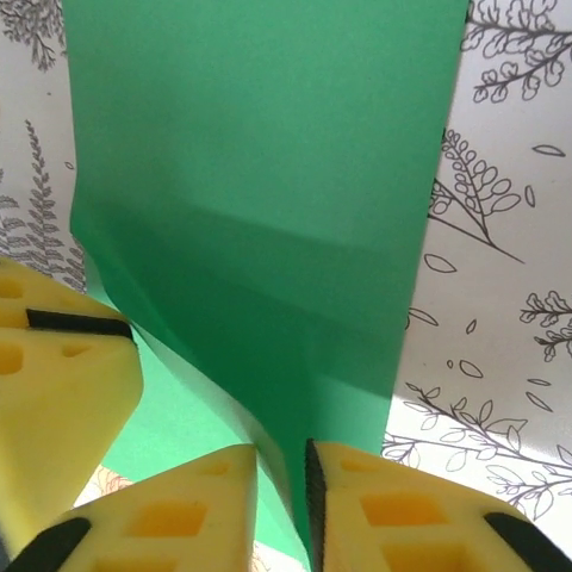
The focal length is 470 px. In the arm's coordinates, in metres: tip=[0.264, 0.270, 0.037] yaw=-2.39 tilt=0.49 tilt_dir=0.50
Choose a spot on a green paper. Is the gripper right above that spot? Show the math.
Green paper: pixel (257, 137)
Spot straight below the gripper: (329, 401)
Offset right in the image ≈ -0.017 m
Offset up in the image ≈ 0.062 m
Image right, in the arm's axes = (cos(yaw), sin(yaw)) = (cos(-2.39), sin(-2.39)) = (-0.731, -0.683)
Image up, in the arm's axes = (-sin(yaw), cos(yaw)) = (0.683, -0.731)
Move = offset right · image right + offset up · image up = -0.017 · (-0.731, -0.683) + 0.062 · (0.683, -0.731) = (0.055, -0.034) m
New position = tip + move = (0.264, 0.270) + (0.055, -0.034) = (0.319, 0.236) m
Distance to move = √(0.055² + (-0.034)²) = 0.065 m
Lined up (within 0.02 m)? 0.065 ≥ 0.02, so no
